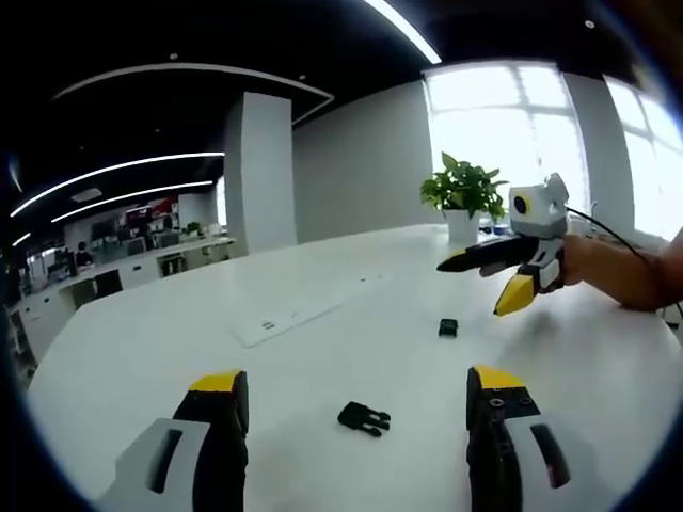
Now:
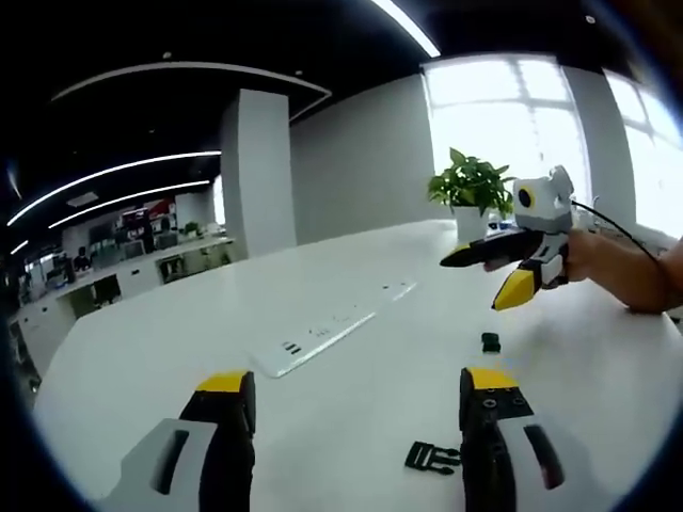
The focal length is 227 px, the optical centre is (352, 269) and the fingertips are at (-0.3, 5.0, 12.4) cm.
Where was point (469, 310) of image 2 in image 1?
[463, 307]
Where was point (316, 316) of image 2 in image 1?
[310, 308]
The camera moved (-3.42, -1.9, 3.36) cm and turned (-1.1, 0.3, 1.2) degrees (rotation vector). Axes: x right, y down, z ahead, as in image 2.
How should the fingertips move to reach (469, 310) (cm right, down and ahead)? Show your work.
Same point in image 1: (463, 307)
Lens distortion: too large to triangulate
Estimated depth ~ 28.0 cm
Right of the camera ~ 16.1 cm
Down from the camera ~ 5.7 cm
From the fingertips = (right, down, depth) - fingertips = (16.1, 5.7, 28.0) - (-0.3, 5.0, 12.4) = (16.4, 0.7, 15.6) cm
Between the fingers? no
